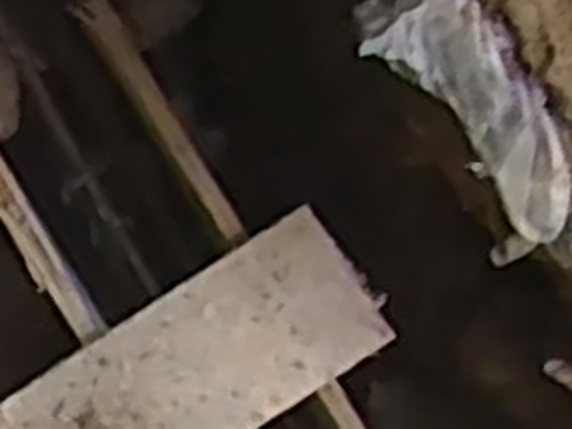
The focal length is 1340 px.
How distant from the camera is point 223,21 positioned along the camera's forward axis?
138.0cm

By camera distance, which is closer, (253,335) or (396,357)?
(253,335)

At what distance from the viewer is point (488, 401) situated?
4.355 feet

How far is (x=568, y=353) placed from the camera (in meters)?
1.141

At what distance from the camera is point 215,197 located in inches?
45.58

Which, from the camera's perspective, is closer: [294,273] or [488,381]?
[294,273]

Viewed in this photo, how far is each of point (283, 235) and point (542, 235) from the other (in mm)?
323

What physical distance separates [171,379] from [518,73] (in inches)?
17.17

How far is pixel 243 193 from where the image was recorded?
149.6 centimetres

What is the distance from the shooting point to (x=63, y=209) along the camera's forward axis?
4.419ft

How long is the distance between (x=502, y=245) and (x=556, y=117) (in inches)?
4.06

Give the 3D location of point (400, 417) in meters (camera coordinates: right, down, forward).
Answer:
(0.128, 0.230, 1.531)

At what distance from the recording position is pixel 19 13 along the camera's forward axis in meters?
1.316

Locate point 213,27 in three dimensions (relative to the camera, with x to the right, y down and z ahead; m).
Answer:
(-0.075, -0.195, 1.388)

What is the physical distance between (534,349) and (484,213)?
32.9cm

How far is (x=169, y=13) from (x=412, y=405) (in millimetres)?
512

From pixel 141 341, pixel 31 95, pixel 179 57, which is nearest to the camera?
pixel 141 341

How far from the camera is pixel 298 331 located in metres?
1.148

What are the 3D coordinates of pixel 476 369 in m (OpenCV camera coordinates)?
(0.183, 0.150, 1.317)

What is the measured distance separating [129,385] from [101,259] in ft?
0.881

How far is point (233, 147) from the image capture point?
58.98 inches

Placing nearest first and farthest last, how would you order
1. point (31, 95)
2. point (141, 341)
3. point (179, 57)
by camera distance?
point (141, 341), point (31, 95), point (179, 57)
